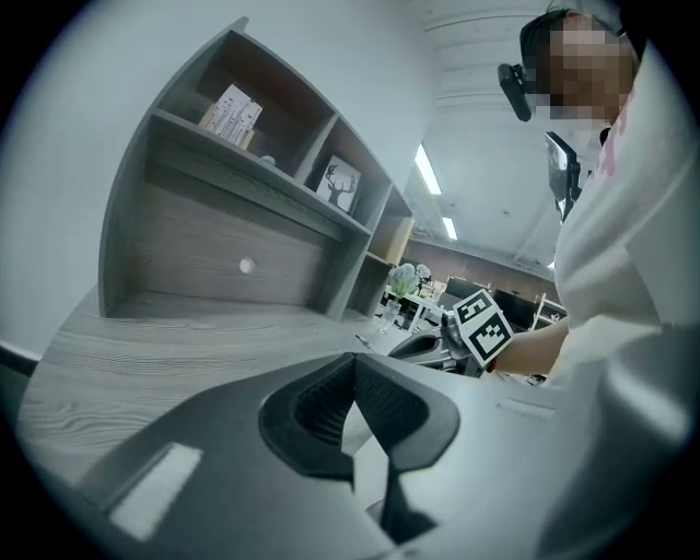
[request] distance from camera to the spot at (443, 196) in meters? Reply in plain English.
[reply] Approximately 2.9 meters.
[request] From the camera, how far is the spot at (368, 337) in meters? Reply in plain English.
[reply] Approximately 0.6 meters.
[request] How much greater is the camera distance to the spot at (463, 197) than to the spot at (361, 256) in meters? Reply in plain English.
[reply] Approximately 2.0 meters.
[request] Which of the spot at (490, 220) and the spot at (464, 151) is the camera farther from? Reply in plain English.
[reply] The spot at (490, 220) is further away.
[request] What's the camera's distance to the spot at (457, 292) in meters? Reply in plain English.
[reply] Approximately 2.2 meters.
